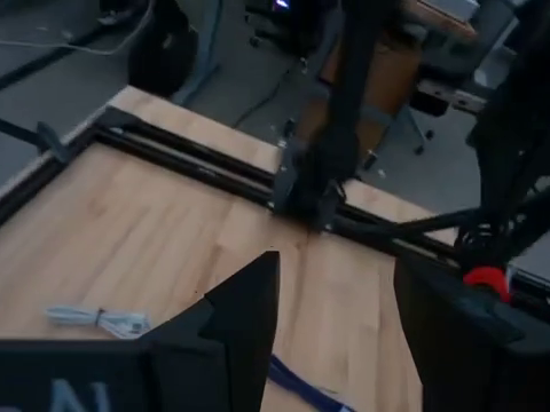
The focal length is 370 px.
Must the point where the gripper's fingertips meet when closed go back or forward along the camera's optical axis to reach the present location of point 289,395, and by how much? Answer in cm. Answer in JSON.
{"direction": "forward", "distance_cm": 34.1}

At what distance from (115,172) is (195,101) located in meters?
1.833

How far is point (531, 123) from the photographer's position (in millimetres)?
234

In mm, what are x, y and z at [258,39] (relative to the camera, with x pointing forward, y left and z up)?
(3346, 141, 1490)

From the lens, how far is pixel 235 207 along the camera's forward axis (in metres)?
0.641

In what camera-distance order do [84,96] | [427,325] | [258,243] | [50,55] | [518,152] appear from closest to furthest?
[427,325] < [518,152] < [258,243] < [84,96] < [50,55]

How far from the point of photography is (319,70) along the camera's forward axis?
2.231 m

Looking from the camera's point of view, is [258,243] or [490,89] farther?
[258,243]

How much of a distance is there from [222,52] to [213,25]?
751 mm

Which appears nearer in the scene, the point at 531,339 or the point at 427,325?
the point at 531,339

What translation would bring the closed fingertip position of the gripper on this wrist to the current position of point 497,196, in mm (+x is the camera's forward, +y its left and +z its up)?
(134, -133, 27)

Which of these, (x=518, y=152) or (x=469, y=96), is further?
(x=469, y=96)

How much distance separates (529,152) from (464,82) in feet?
0.231

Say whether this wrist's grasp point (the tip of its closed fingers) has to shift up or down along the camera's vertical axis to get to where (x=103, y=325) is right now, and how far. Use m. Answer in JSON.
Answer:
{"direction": "down", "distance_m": 0.115}

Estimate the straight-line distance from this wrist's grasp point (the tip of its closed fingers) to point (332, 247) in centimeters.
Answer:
54.8

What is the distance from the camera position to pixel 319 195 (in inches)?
24.95

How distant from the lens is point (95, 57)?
2.345 meters

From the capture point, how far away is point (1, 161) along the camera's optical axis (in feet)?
5.249

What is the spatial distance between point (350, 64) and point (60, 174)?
1.482 ft

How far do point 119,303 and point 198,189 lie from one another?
9.36 inches

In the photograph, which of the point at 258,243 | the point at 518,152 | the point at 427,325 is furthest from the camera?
the point at 258,243

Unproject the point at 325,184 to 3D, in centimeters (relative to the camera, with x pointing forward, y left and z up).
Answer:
(62.8, -8.8, 3.6)

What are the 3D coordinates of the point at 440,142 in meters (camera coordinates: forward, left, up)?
(3.164, -1.469, 0.565)

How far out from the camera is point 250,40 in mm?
3264

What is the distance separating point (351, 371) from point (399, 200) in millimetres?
434

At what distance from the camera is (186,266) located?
53.2 cm

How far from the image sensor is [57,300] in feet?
1.474
